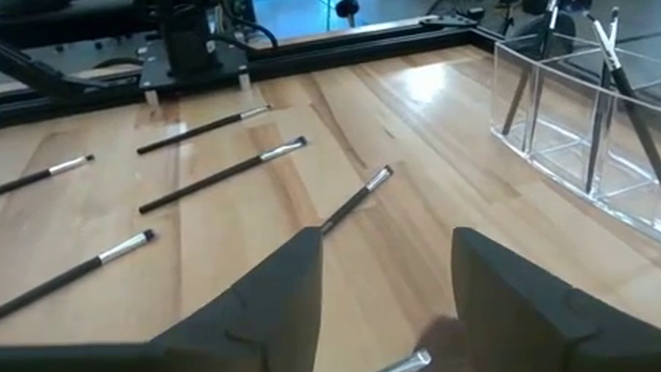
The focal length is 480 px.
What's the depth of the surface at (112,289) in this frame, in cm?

Maybe 28.6 cm.

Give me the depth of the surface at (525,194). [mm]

326 mm or so.

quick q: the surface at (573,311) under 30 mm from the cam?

No

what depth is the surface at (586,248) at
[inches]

Somewhere near 10.8 in.

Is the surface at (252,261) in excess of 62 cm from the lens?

No

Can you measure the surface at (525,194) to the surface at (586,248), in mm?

roughly 62 mm

